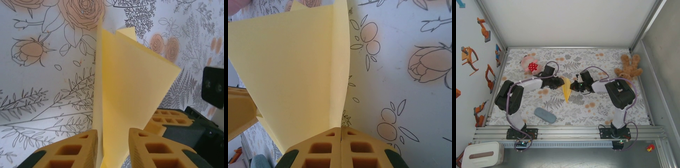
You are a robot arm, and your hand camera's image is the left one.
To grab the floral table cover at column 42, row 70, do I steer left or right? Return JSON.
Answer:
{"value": "left"}
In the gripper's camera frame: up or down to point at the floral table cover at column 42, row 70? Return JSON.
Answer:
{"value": "up"}
